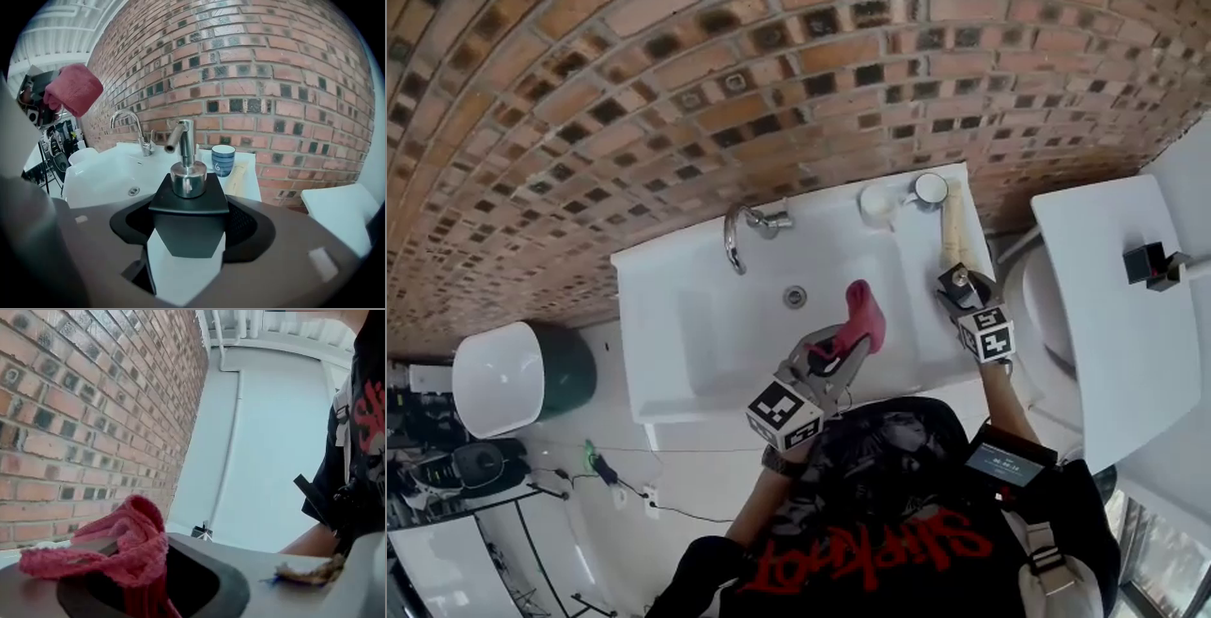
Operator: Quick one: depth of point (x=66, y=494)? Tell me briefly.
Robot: The camera is 31.2cm from point (x=66, y=494).
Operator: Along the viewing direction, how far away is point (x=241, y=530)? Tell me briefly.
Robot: The depth is 111.9cm.
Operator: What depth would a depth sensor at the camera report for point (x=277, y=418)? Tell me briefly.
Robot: Around 122.6cm.
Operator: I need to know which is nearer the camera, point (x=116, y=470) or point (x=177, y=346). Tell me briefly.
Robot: That would be point (x=116, y=470).
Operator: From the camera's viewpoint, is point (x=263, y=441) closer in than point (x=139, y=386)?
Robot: no
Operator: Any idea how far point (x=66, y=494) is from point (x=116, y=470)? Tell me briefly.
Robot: They're about 21.7cm apart.
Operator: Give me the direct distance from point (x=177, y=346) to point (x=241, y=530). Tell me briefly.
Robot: ~142.2cm
